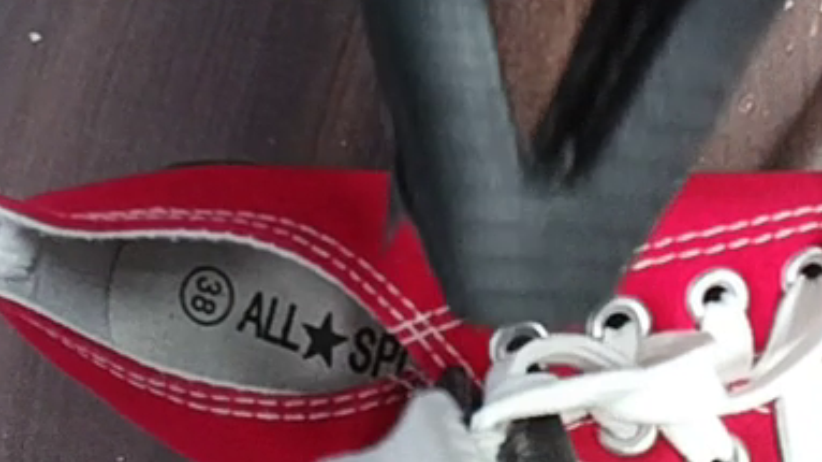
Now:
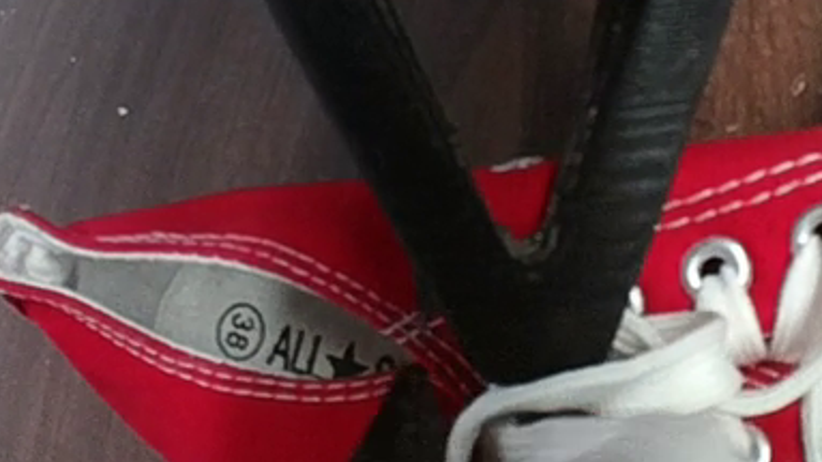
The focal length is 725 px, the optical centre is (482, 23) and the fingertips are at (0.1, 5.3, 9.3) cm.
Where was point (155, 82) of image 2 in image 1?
[74, 9]
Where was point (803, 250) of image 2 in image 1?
[792, 287]
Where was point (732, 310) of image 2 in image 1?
[725, 336]
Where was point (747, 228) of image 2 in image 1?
[748, 264]
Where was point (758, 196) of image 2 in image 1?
[760, 237]
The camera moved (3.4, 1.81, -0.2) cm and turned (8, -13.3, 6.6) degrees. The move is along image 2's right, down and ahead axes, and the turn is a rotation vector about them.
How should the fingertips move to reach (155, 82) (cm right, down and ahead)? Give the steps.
Same point in image 1: (74, 9)
Lens distortion: too large to triangulate
Depth ≈ 22.8 cm
Right of the camera ≈ -11.1 cm
Down from the camera ≈ 2.0 cm
Offset = (right, down, depth) - fingertips = (-11.1, 2.0, 22.8) - (0.1, 5.3, 9.3) = (-11.2, -3.3, 13.5) cm
Would closing now pinch that exact spot? no
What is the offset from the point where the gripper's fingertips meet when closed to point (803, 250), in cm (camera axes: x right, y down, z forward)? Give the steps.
Same point in image 1: (792, 287)
Lens distortion: too large to triangulate
Depth ≈ 8.3 cm
Right of the camera ≈ 4.1 cm
Down from the camera ≈ 2.9 cm
Offset = (right, down, depth) - fingertips = (4.1, 2.9, 8.3) - (0.1, 5.3, 9.3) = (4.0, -2.4, -1.0) cm
Would closing now pinch that exact spot? no
